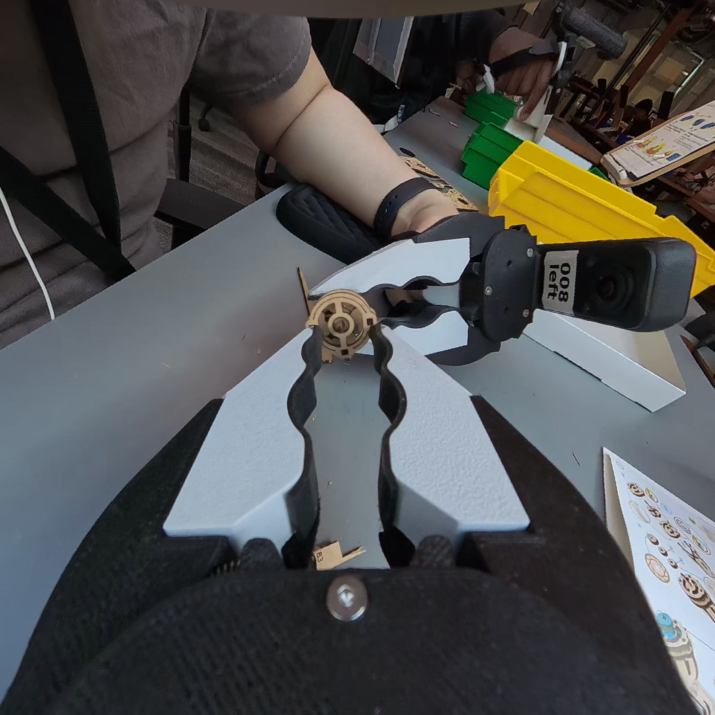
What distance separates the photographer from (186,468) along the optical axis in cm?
7.4

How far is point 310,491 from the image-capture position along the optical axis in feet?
0.243

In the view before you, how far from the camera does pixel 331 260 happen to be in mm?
321

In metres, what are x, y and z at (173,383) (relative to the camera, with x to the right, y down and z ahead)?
(-0.101, 0.014, 0.187)

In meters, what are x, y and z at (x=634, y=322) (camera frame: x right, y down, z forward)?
(0.134, -0.017, 0.169)

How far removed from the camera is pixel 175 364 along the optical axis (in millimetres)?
194

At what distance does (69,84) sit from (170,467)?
0.197 metres

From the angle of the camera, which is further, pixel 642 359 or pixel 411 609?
pixel 642 359

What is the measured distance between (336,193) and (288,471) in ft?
1.099

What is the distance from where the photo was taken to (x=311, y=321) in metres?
0.151

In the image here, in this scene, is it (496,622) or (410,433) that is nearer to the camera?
(496,622)

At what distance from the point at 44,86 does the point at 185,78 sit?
10.4 centimetres

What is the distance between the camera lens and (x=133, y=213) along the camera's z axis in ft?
0.801

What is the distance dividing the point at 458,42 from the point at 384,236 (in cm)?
68.8

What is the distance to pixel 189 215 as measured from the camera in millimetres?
464

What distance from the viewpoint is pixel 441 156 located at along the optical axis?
0.749 metres

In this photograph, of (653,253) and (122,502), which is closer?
(122,502)

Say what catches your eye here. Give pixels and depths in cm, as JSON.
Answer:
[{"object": "grey table", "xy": [76, 347], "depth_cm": 18.0}, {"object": "white box", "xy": [599, 351], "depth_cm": 33.4}, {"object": "wheel", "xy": [341, 325], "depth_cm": 15.6}, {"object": "instruction sheet", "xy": [687, 591], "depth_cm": 19.6}]
